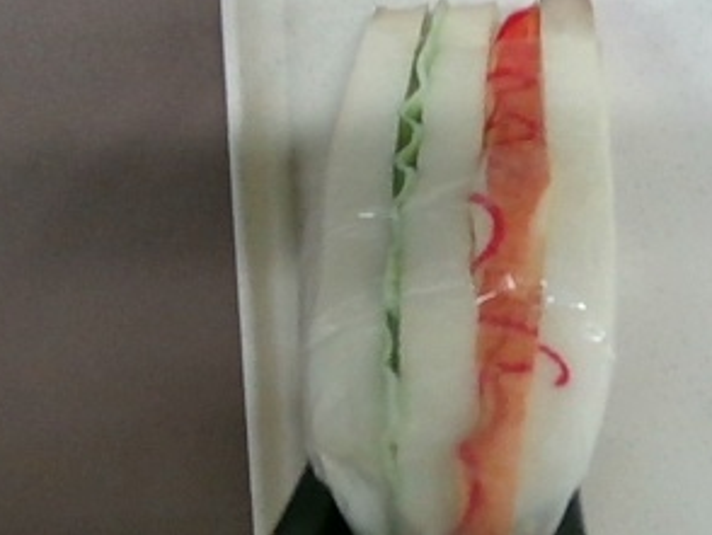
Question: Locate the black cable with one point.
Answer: not in this picture

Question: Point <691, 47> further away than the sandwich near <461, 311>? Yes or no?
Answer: yes

